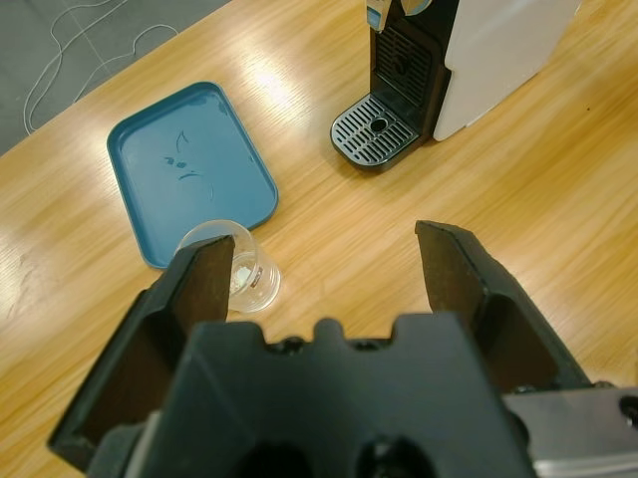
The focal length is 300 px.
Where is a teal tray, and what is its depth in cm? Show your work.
Pixel: (189, 164)
Opposite edges: (123, 201), (251, 142)
Apparent size = √((251 − 123)² + (201 − 142)²) = 141 px
Actual size ≈ 17.2 cm
Depth = focal length × actual size / apparent size = 300 × 17.2 / 141 = 36.6 cm
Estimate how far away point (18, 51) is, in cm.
179.2
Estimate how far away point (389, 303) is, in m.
0.29
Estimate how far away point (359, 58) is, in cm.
39.8
